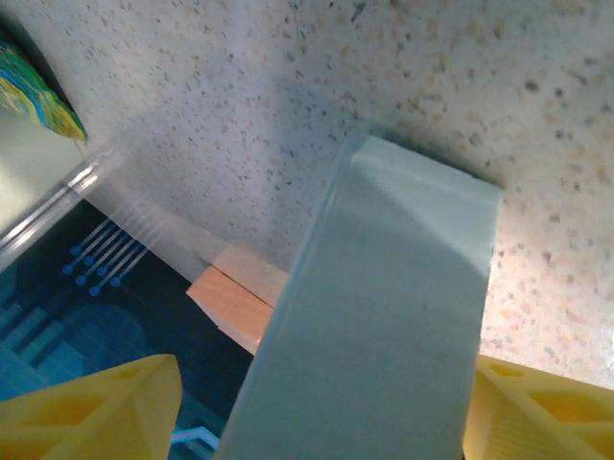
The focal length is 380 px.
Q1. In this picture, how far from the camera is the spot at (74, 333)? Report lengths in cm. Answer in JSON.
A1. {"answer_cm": 73.9}

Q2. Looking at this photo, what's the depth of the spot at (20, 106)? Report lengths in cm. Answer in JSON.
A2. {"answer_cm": 25.4}

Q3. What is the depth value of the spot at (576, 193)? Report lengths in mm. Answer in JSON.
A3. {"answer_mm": 80}

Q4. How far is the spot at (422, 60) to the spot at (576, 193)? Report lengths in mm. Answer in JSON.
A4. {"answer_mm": 43}

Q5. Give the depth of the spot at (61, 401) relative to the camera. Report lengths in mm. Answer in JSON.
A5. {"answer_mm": 71}

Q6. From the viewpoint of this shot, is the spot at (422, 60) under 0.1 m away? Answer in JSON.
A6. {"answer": true}

